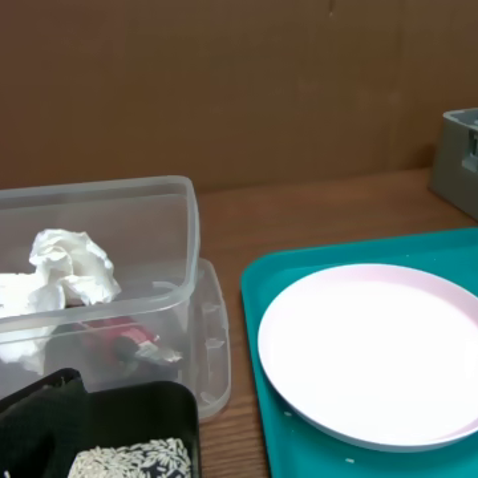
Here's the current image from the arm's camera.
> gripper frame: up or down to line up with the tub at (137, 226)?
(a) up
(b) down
b
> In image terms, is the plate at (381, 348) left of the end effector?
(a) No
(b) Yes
a
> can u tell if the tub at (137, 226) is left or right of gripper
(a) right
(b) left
b
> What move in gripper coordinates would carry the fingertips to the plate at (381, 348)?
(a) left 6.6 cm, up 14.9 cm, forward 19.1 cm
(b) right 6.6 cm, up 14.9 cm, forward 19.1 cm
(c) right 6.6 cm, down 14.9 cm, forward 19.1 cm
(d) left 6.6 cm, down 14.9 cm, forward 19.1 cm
c
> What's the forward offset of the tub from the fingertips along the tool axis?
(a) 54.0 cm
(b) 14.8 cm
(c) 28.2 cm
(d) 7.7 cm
c
